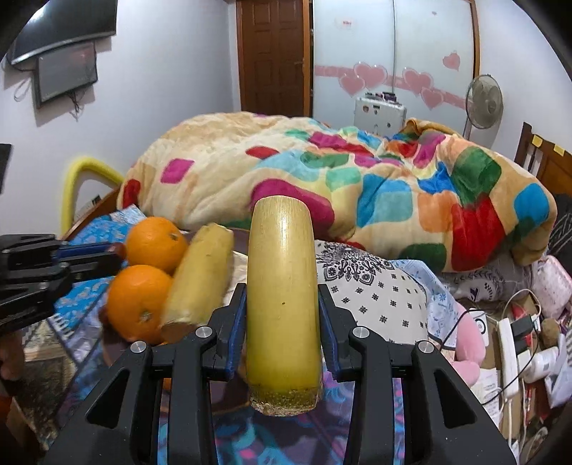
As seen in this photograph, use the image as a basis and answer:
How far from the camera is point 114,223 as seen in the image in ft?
0.996

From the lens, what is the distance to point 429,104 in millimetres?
1272

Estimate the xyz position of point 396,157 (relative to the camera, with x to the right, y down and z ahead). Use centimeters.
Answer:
(44.5, -30.3, 72.4)

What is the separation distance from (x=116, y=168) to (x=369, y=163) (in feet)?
4.692

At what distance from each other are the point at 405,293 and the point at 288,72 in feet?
8.469

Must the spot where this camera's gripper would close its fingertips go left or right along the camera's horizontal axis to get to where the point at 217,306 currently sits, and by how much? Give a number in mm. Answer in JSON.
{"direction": "left", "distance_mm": 40}

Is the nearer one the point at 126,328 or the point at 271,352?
the point at 271,352

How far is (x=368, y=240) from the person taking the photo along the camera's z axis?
0.382m

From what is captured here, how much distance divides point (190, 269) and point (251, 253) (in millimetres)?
52

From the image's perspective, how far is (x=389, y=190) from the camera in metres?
0.418

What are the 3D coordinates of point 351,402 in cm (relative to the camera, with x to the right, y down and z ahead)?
(5.0, 11.4, 11.6)

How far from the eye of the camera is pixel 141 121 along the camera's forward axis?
117.8cm

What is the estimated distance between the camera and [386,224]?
1.236 feet

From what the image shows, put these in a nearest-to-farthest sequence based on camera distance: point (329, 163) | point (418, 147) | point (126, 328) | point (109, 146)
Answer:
point (126, 328), point (329, 163), point (418, 147), point (109, 146)

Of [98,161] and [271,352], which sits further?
[98,161]

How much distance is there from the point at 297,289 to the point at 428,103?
6.707 feet

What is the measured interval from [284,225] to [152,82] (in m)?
1.798

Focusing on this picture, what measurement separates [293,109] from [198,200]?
227.3cm

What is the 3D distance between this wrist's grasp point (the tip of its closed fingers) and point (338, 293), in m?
0.082

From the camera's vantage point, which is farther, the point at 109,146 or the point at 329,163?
the point at 109,146

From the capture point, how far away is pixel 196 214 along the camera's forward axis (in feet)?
1.432

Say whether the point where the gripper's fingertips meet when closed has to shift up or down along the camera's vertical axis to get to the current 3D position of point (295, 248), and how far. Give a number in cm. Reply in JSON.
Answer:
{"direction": "up", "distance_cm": 3.1}

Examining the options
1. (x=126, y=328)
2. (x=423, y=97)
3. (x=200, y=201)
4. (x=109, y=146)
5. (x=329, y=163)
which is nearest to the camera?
(x=126, y=328)

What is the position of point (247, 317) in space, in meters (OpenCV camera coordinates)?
(-0.015, 0.038, 0.100)

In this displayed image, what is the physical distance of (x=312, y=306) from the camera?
0.097 metres

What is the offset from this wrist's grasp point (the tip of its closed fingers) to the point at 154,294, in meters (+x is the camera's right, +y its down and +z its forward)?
(-0.086, 0.003, 0.000)

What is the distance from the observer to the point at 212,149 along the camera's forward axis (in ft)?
1.865
